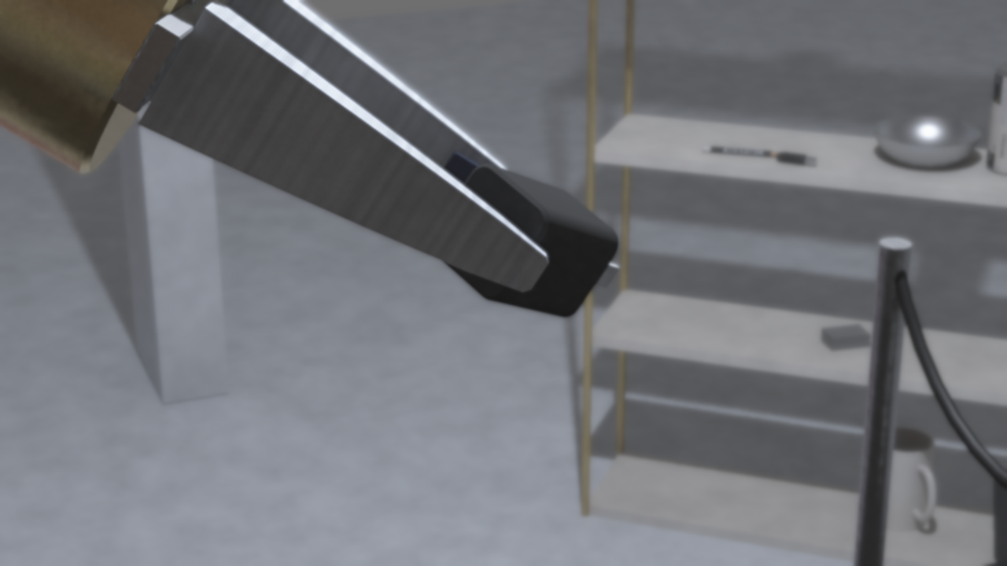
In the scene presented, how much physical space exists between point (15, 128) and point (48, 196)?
3241mm

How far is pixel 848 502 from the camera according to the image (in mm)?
2355

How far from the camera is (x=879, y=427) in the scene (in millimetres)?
787

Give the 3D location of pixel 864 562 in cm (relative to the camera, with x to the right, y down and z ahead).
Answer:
(16.6, 12.8, 81.4)

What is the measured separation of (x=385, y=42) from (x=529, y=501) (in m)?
2.453

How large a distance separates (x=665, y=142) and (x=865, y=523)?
1.412 metres

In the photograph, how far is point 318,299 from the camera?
3046 mm

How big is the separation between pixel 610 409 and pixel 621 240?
1.222 feet

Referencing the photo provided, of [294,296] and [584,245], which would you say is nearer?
[584,245]

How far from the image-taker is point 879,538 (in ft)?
2.656

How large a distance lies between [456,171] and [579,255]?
0.048 metres

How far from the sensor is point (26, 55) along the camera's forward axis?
377 millimetres

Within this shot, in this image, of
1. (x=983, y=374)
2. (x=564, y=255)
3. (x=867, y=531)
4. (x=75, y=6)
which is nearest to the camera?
(x=75, y=6)

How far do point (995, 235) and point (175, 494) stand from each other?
5.501 feet

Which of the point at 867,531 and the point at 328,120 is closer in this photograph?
the point at 328,120

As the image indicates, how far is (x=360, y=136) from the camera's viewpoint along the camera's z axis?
38.4 centimetres

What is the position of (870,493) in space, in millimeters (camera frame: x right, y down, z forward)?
(165, 95, 801)

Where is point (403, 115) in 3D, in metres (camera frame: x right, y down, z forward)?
(-0.025, -0.042, 0.448)

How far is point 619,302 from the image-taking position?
7.731 feet

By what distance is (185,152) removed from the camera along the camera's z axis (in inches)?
99.90

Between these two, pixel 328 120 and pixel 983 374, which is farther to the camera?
pixel 983 374

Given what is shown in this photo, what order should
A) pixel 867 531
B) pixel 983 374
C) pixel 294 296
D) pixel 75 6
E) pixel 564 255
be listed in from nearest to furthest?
pixel 75 6, pixel 564 255, pixel 867 531, pixel 983 374, pixel 294 296

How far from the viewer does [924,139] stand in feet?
7.067
